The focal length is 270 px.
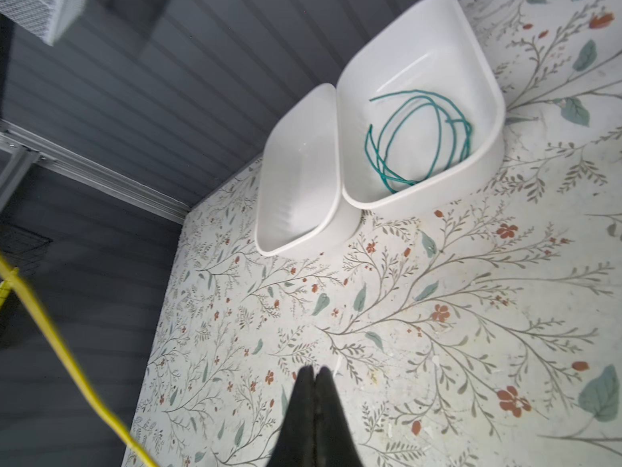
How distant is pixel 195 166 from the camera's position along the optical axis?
73.6 centimetres

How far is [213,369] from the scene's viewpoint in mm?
468

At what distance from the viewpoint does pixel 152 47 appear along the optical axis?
18.68 inches

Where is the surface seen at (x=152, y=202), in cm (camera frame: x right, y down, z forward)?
(-47.9, -8.8, 82.0)

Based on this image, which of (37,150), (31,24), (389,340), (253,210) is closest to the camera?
(389,340)

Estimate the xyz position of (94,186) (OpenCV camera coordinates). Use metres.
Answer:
(-0.583, -0.118, 0.734)

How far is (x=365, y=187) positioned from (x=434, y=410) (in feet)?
0.723

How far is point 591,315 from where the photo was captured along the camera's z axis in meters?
0.183

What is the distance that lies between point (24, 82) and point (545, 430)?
0.898m

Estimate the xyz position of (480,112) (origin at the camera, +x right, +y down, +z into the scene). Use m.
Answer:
(0.181, -0.121, 0.282)

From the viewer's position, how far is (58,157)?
67.6 centimetres

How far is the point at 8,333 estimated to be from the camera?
1.804ft

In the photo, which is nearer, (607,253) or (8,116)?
(607,253)

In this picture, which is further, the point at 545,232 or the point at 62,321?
the point at 62,321

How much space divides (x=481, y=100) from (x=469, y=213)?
11.7cm

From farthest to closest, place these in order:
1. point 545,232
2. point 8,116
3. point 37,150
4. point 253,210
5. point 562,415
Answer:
point 37,150 > point 8,116 > point 253,210 > point 545,232 > point 562,415

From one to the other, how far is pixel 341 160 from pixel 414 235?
11.7 cm

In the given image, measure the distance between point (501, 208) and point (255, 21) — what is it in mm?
448

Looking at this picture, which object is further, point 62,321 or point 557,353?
point 62,321

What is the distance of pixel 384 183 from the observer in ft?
1.055

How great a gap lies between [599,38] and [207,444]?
646 mm

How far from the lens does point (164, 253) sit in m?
0.819

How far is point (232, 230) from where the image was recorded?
1.969ft
